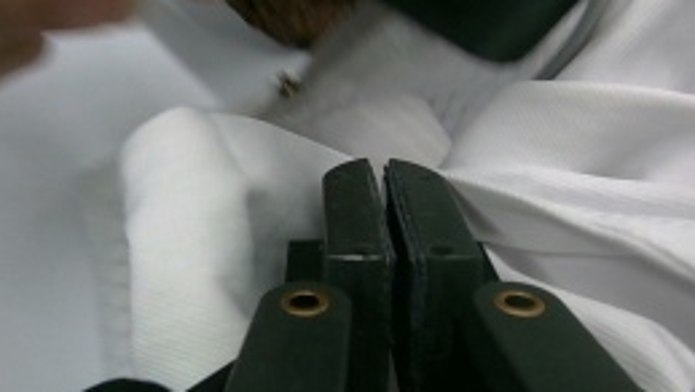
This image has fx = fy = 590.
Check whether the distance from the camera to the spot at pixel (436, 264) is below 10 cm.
yes
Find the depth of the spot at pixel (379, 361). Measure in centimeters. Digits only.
7.9
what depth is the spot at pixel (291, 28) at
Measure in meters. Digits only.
0.203
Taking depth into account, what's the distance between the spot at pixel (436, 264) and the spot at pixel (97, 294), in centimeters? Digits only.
12.3
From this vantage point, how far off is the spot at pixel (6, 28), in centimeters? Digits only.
8.5
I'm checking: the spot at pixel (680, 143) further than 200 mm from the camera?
no
